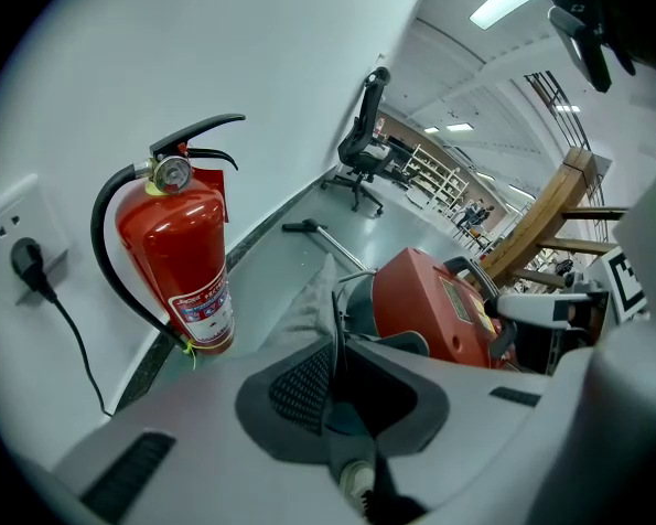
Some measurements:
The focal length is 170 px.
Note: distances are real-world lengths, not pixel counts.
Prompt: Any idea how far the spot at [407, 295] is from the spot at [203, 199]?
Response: Around 0.241 m.

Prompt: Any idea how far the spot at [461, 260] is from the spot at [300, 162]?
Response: Around 0.814 m.

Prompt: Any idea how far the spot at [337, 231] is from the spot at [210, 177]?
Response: Around 0.889 m.

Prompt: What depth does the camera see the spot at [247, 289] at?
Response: Around 0.525 m.

